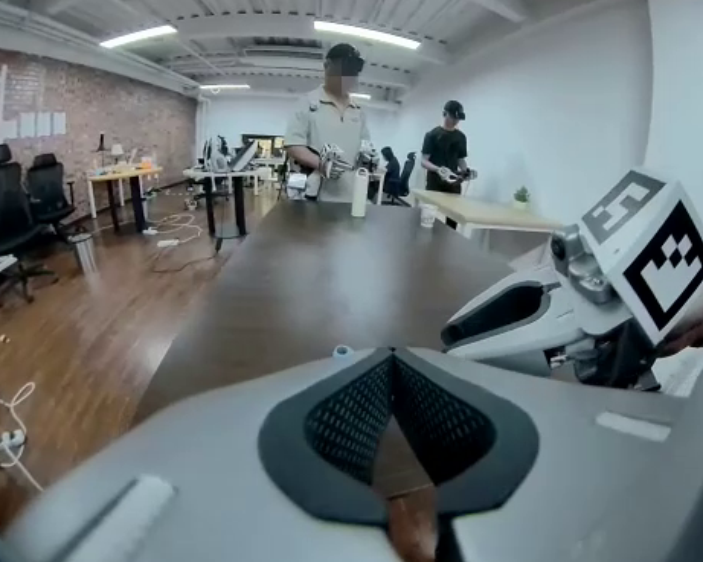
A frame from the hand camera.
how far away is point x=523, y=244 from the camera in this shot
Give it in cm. 191.4 centimetres
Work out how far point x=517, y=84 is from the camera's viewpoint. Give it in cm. 142.1 centimetres
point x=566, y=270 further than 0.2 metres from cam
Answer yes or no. no
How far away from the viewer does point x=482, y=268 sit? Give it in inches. 23.8 inches
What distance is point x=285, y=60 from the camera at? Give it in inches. 121.2 inches
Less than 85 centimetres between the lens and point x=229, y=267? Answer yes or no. yes
